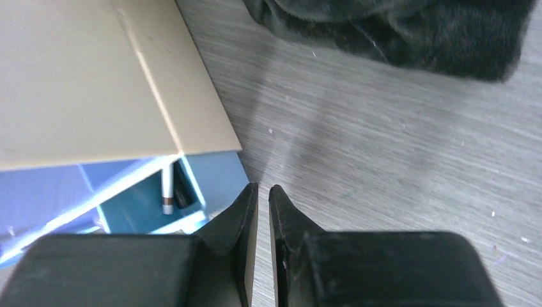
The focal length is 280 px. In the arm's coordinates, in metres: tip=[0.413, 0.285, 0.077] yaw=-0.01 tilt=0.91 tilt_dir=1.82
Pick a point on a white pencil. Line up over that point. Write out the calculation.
White pencil: at (166, 203)
Spot straight below the gripper: (288, 181)
Offset right in the picture ≈ -0.086 m
Offset up in the picture ≈ -0.017 m
Picture right, in the arm's axes = (cos(yaw), sin(yaw)) = (cos(-0.01), sin(-0.01)) = (1.000, -0.010)
Picture up, in the arm's axes = (-sin(yaw), cos(yaw)) = (0.010, 1.000)
Move = offset right × picture right + offset up × picture up = -0.086 × (1.000, -0.010) + (-0.017) × (0.010, 1.000) = (-0.086, -0.016) m
Goal = tip + move = (0.413, 0.285) + (-0.086, -0.016) = (0.327, 0.269) m
Length of the move = √((-0.086)² + (-0.016)²) = 0.087 m
Lined up before the move (within 0.02 m)? 0.087 ≥ 0.02, so no
